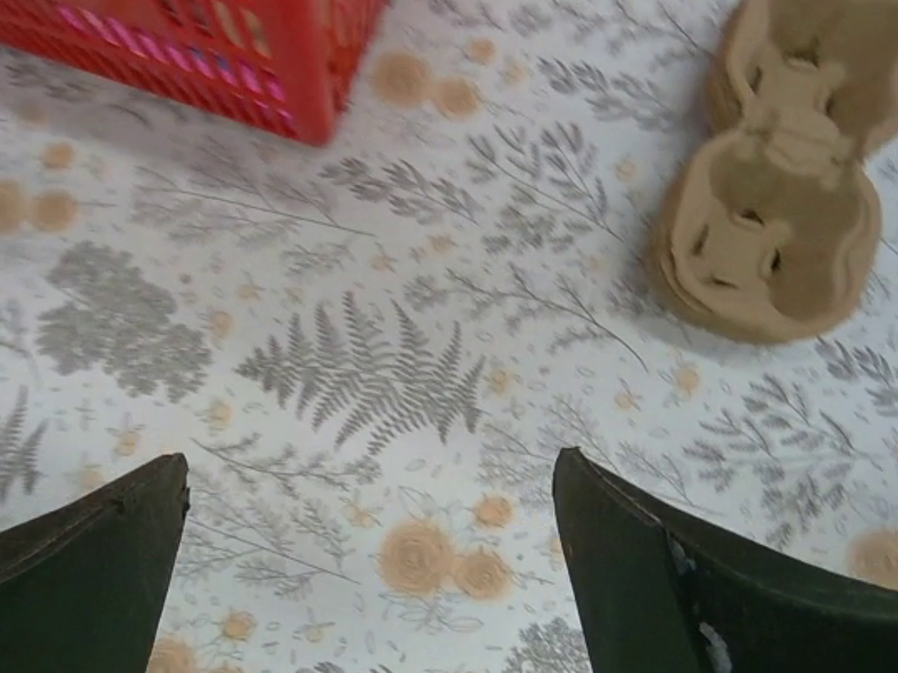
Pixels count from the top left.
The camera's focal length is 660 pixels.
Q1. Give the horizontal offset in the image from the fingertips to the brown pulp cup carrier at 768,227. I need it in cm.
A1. 23.2 centimeters to the right

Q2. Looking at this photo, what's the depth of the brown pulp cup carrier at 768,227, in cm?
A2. 38.1 centimeters

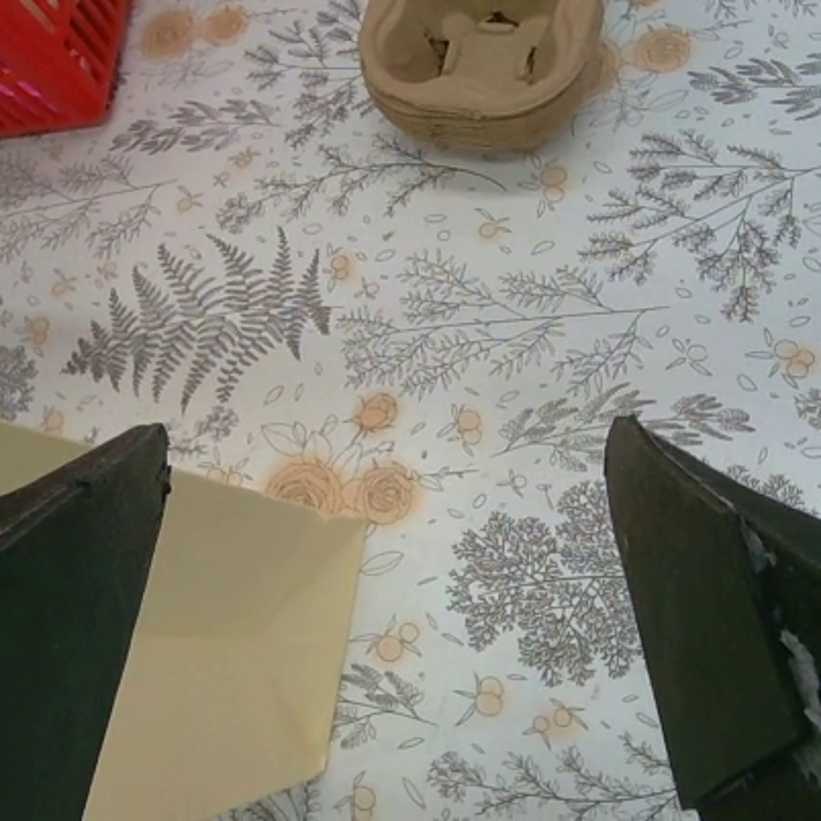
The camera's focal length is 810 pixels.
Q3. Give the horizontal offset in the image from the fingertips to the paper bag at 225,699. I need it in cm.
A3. 5.5 centimeters to the left

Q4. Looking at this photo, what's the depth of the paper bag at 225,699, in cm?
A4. 27.0 centimeters

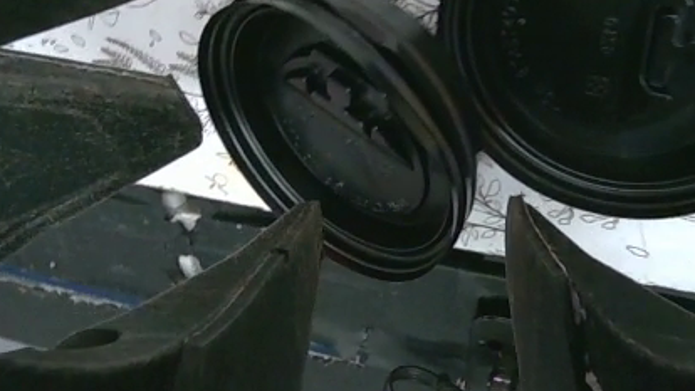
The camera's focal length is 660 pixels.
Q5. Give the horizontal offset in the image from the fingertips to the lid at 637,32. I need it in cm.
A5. 5.7 centimeters to the right

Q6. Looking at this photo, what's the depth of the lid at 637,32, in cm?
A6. 16.8 centimeters

